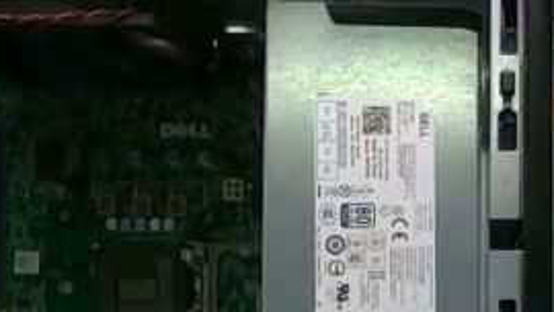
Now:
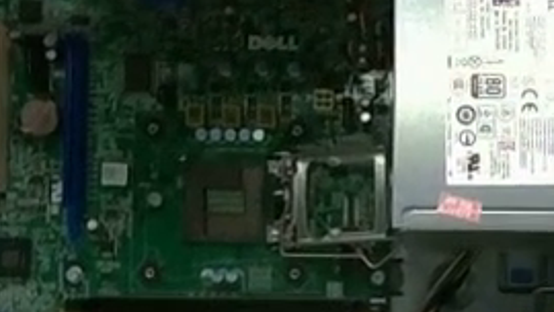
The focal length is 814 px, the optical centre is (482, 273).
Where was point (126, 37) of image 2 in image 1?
[37, 126]
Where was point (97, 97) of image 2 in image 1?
[10, 185]
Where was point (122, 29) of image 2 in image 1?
[33, 118]
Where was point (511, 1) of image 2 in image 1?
[382, 129]
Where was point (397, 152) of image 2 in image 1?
[265, 284]
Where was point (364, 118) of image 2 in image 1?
hidden
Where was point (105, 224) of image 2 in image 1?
out of view
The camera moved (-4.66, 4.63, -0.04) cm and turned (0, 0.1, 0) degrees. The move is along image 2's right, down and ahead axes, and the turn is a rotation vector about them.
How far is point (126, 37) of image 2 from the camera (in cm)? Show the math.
Match in image 1: (37, 126)
Lens distortion: small
Corrected for the turn = (37, 126) rotated by (0, -0.1, 0) degrees = (35, 126)
Shift in x = 35 - 126 = -91 px
Pixels from centre = 35 - 482 = -447 px
Depth = (focal length * move right - pixels from centre * move ahead) / shift = (814 * (-4.66) - (-447) * (-0.04)) / (-91) = (-3793.24 - 17.88) / (-91) = -3811.12 / (-91) = 41.9 cm
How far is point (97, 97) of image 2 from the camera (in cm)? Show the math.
Match in image 1: (10, 185)
Lens distortion: small
Corrected for the turn = (10, 185) rotated by (0, -0.1, 0) degrees = (8, 185)
Shift in x = 8 - 97 = -89 px
Pixels from centre = 8 - 482 = -474 px
Depth = (focal length * move right - pixels from centre * move ahead) / shift = (814 * (-4.66) - (-474) * (-0.04)) / (-89) = (-3793.24 - 18.96) / (-89) = -3812.2 / (-89) = 42.8 cm
